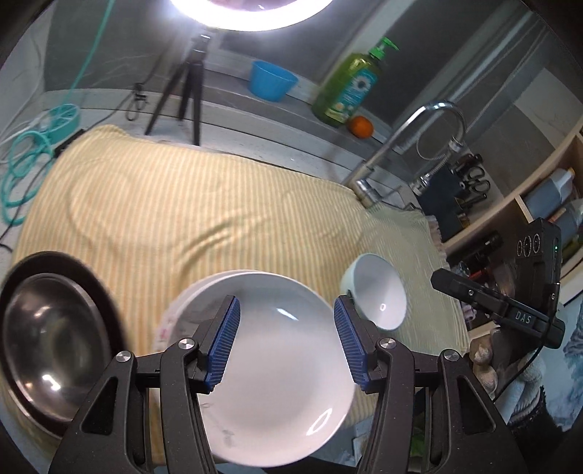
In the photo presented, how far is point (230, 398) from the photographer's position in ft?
0.515

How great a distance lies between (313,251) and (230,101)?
35.7 centimetres

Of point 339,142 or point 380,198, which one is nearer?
point 380,198

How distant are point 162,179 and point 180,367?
0.269 meters

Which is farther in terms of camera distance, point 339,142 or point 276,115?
point 339,142

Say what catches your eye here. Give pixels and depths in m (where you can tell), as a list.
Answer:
- orange (361, 128): 0.531 m
- green soap bottle (346, 91): 0.419 m
- blue tub (272, 84): 0.383 m
- faucet (387, 146): 0.385 m
- yellow striped cloth (190, 204): 0.261 m
- dark bowl (51, 339)

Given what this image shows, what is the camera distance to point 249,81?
1.466ft

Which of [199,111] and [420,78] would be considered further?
[420,78]

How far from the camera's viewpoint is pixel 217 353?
0.077 meters

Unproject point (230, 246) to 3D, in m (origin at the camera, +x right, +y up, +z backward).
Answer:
(-0.068, -0.004, -0.262)

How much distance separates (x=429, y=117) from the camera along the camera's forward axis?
587 millimetres

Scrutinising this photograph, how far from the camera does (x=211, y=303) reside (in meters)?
0.180

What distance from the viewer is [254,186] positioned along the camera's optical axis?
0.335 meters

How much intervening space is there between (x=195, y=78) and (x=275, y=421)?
1.517 ft

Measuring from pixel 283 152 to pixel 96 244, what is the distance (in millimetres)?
427

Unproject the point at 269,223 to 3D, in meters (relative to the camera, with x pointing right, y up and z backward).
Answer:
(-0.025, 0.027, -0.309)

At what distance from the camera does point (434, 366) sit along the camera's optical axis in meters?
0.062

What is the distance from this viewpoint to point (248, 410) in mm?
158
